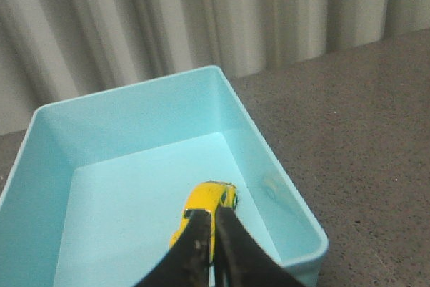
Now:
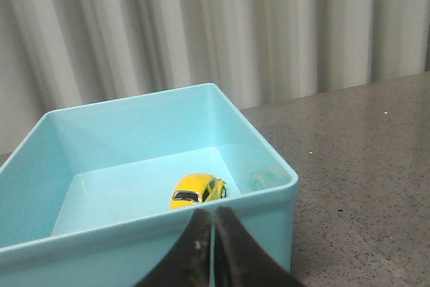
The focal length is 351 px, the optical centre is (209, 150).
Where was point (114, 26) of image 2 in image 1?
out of view
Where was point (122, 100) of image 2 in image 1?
[119, 90]
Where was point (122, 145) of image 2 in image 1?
[122, 136]
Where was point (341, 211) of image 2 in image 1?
[358, 223]
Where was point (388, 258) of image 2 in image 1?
[409, 286]
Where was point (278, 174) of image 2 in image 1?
[303, 222]
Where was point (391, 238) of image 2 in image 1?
[411, 259]
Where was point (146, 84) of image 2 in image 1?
[140, 53]
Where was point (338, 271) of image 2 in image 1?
out of view
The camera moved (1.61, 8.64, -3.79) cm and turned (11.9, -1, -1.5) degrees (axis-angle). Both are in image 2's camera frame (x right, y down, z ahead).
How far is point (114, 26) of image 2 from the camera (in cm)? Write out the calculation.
In image 1: out of view, so can't triangulate
Estimated depth ≈ 63.1 cm
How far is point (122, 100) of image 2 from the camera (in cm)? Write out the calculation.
In image 1: (119, 90)
Lens distortion: small
Corrected for the turn = (119, 90) rotated by (-11.9, 1, 1.5) degrees = (127, 161)
Disparity in y = 161 − 100 = 61 px
Pixels from centre = 161 − 150 = 11 px
Depth = (focal length × move down − pixels from centre × move ahead) ÷ disparity = (351 × 8.64 − 11 × (-3.79)) ÷ 61 = (3032.64 − (-41.69)) ÷ 61 = 3074.33 ÷ 61 = 50.4 cm
